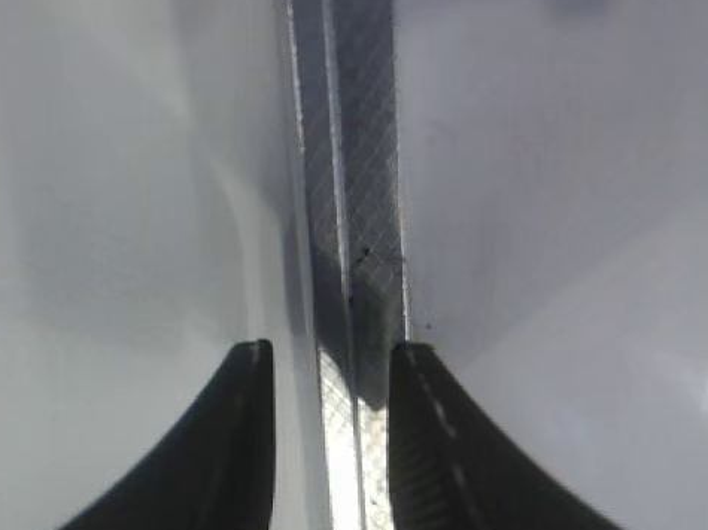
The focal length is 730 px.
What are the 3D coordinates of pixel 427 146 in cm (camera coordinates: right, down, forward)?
(1.2, -1.9, 11.6)

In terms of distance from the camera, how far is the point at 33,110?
109mm

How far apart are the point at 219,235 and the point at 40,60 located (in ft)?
0.126

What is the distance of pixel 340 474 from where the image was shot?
133 millimetres

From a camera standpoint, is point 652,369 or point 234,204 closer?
point 234,204

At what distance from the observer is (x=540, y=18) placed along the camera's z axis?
114 mm

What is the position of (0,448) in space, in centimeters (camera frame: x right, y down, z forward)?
(-6.1, 3.1, 12.7)

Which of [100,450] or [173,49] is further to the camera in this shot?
[100,450]

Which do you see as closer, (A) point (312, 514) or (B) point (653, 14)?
(B) point (653, 14)

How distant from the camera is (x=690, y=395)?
0.471 ft

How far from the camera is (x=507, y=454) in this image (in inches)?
3.43

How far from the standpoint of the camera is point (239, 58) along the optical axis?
0.356 ft

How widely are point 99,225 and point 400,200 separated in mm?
49

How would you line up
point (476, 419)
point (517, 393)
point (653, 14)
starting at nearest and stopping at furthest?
point (476, 419) < point (653, 14) < point (517, 393)

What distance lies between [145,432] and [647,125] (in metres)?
0.100

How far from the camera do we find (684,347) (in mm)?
139

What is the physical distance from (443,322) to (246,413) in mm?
46

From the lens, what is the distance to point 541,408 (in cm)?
14.0

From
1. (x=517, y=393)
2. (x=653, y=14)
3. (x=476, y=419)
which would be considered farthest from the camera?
(x=517, y=393)

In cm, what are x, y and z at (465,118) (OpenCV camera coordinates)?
(1.8, -2.3, 11.6)

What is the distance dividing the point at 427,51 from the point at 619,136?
3.6 centimetres

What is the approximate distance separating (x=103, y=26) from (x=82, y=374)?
5.8cm

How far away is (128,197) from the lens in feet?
0.381
